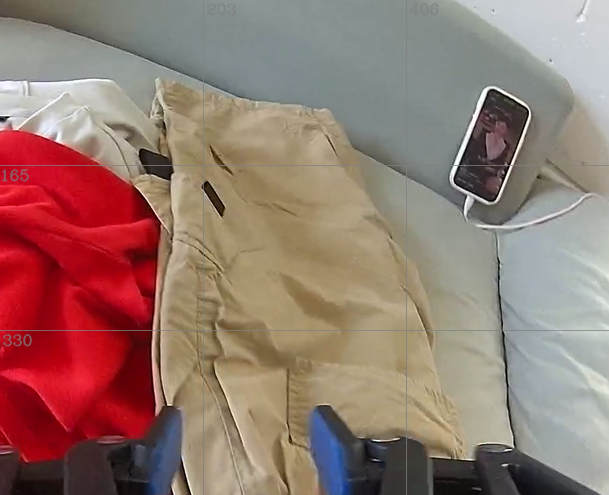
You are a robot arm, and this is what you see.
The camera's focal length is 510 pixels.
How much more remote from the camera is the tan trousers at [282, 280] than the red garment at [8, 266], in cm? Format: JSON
{"result_cm": 15.4}
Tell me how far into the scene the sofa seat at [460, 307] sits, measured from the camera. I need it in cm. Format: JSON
{"result_cm": 55.5}
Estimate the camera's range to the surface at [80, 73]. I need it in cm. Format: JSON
{"result_cm": 55.6}
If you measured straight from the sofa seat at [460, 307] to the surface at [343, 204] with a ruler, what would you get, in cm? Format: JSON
{"result_cm": 17.7}
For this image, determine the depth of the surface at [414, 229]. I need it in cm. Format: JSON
{"result_cm": 61.8}
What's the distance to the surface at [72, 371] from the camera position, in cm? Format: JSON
{"result_cm": 23.5}
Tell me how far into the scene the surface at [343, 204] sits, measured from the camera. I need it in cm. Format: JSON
{"result_cm": 53.4}
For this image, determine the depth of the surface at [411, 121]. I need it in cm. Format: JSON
{"result_cm": 70.4}
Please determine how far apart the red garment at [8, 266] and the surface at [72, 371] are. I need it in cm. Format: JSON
{"result_cm": 6.9}
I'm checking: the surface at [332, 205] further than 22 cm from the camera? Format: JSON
{"result": true}
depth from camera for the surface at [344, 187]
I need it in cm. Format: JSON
{"result_cm": 55.5}
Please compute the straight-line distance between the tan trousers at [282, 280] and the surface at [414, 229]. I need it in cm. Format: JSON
{"result_cm": 27.3}
